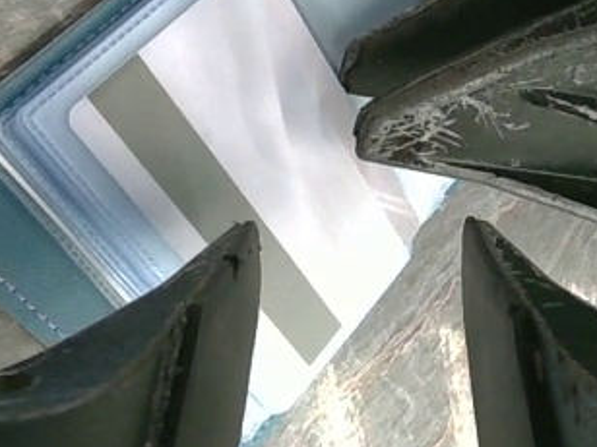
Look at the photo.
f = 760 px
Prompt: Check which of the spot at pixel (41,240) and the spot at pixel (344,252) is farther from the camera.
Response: The spot at pixel (344,252).

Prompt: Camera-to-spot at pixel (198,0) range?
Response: 15.1 centimetres.

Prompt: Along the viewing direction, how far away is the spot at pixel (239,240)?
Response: 13.7 centimetres.

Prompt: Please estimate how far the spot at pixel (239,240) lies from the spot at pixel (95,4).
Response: 5.6 centimetres.

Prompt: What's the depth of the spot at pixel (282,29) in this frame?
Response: 16.3 centimetres.

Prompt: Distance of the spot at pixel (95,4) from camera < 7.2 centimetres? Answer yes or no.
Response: No.

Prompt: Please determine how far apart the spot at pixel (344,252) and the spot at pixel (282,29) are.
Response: 5.7 centimetres.

